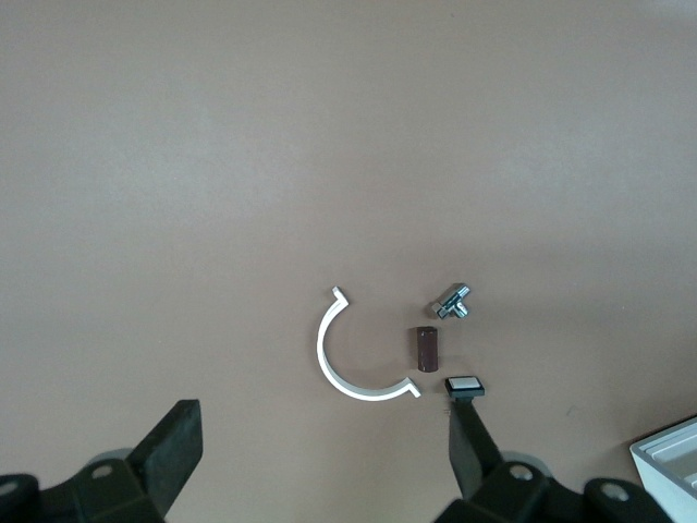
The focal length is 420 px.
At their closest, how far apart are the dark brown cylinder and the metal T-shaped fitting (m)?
0.016

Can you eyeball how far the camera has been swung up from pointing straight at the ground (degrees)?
8

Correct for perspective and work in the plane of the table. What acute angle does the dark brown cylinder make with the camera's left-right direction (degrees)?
89

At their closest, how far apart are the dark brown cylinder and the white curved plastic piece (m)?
0.021

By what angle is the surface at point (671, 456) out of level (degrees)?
7

